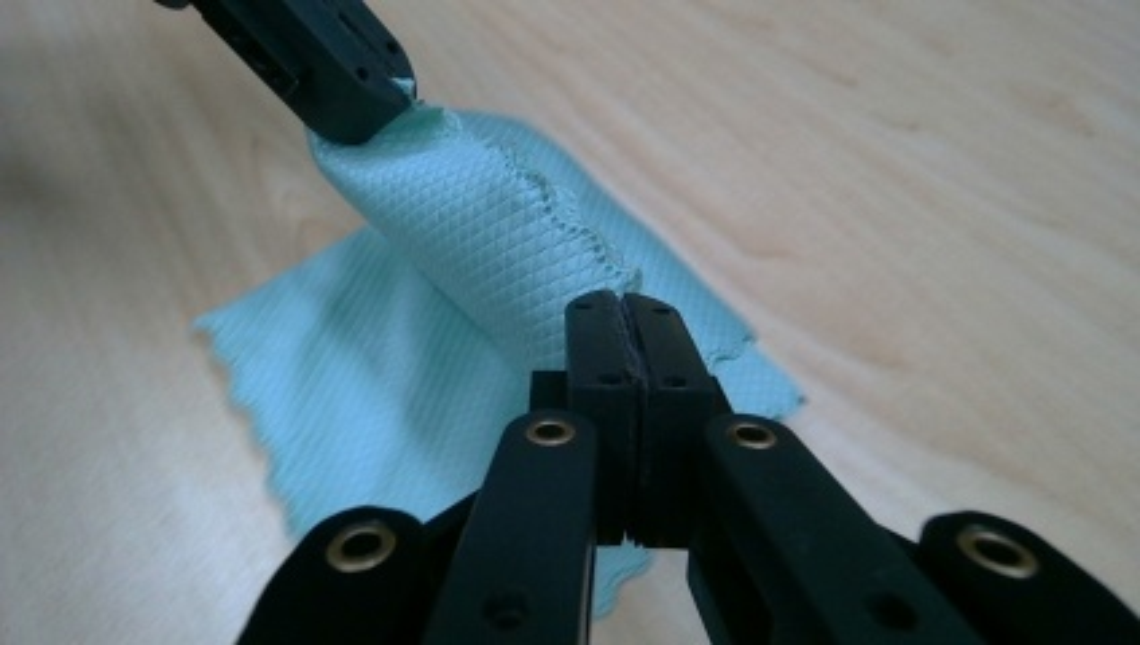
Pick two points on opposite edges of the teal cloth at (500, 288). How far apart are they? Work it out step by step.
Actual size ≈ 13.9 cm
Edges: (229, 366), (661, 242)
Size in pixels = sqrt((661 - 229)^2 + (366 - 242)^2) = 449 px
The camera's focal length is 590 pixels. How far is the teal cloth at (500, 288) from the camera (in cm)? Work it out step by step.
Distance from the camera = focal length * actual size / size in pixels = 590 * 13.9 / 449 = 18.3 cm
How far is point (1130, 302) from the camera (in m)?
0.20
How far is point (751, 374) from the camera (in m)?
0.18
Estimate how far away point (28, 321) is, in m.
0.17
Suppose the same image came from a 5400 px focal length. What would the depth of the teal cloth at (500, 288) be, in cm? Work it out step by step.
Distance from the camera = focal length * actual size / size in pixels = 5400 * 13.9 / 449 = 167.2 cm
